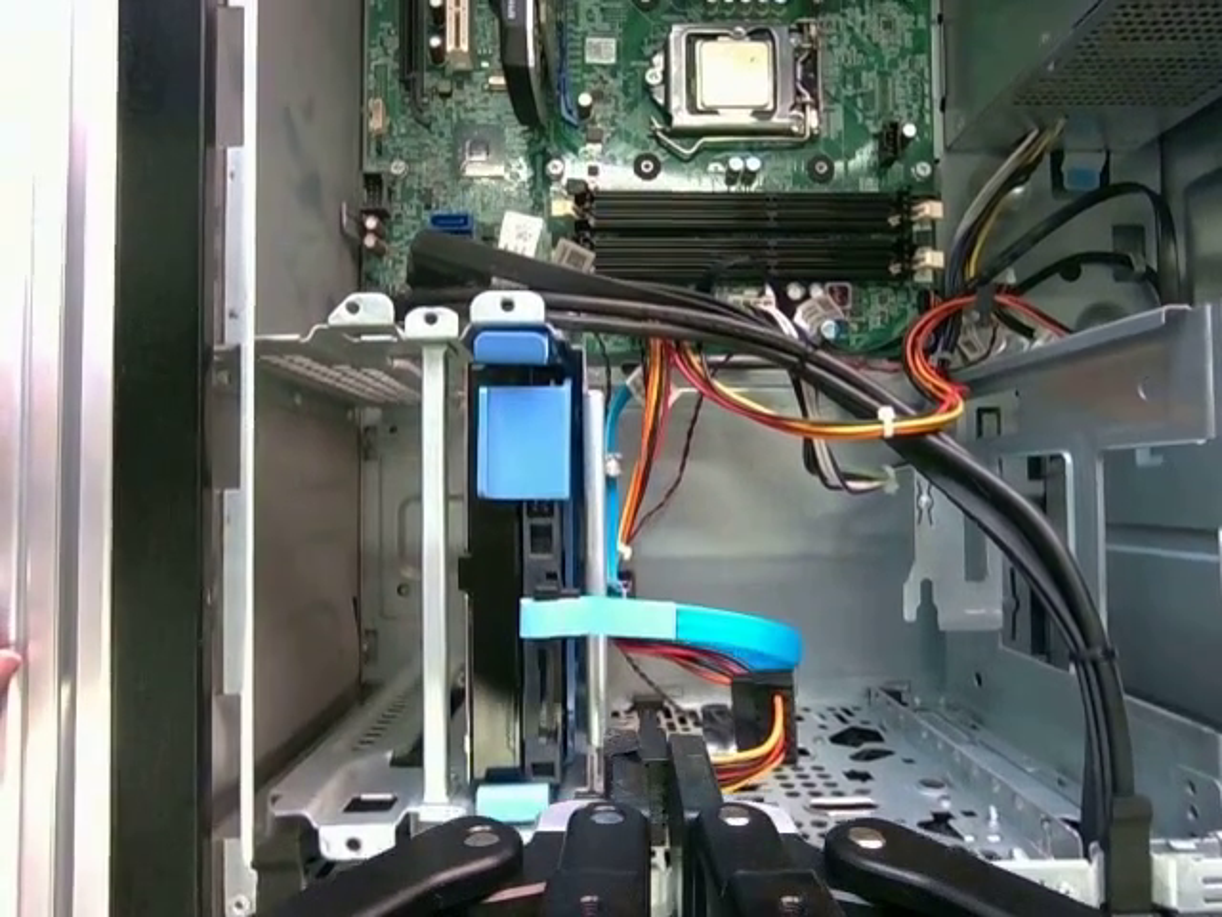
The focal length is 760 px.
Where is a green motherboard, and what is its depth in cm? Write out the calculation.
Position in the image: (451, 151)
Edges: (365, 146), (934, 146)
Apparent size = 934 - 365 = 569 px
Real size: about 24.4 cm
Distance from the camera = focal length * real size / apparent size = 760 * 24.4 / 569 = 32.6 cm
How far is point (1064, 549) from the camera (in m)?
0.208
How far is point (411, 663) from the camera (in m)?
0.321
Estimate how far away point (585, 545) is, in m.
0.186
